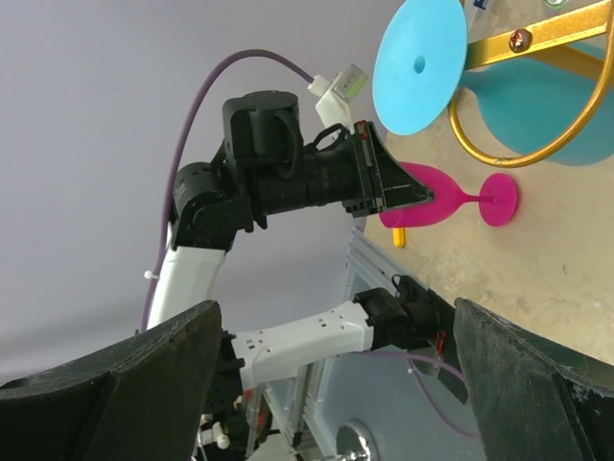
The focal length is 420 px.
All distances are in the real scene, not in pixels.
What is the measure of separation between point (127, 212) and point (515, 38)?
2.243 ft

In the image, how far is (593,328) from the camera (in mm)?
445

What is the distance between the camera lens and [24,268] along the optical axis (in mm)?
706

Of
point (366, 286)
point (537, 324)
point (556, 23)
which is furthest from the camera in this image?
point (366, 286)

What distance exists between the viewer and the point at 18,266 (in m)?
0.702

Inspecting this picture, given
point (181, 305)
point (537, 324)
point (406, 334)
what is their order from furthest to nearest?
point (406, 334) > point (537, 324) > point (181, 305)

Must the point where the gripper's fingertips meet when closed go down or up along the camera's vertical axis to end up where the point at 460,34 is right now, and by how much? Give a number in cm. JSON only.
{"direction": "up", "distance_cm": 12.1}

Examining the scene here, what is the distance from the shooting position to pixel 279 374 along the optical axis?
565mm

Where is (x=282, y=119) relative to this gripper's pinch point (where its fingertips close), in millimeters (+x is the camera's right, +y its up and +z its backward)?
(-32, 128, -233)

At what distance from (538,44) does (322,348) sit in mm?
487

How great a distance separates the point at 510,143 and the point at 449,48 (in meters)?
0.101

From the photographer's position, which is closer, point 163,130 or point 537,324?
point 537,324

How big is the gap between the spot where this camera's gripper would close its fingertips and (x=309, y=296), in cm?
81.6

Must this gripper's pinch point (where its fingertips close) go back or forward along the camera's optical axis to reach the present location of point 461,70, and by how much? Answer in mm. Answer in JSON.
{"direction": "forward", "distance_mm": 43}

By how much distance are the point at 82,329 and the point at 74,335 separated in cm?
1.6

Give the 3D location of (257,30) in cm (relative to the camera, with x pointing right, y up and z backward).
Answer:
(-7.9, 32.5, -68.7)

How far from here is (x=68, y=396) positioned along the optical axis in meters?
0.068

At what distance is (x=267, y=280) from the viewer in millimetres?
889

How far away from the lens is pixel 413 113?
0.730ft

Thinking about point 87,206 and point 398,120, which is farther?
point 87,206

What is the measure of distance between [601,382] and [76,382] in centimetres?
9.2

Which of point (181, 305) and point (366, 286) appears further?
point (366, 286)

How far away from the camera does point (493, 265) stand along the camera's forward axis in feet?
1.887

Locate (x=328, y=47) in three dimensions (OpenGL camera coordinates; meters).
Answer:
(0.039, 0.319, -0.729)

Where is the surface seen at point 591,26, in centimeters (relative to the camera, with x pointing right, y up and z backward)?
(10.4, 7.5, -14.4)

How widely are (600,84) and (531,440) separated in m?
0.125

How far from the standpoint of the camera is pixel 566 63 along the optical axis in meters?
0.184
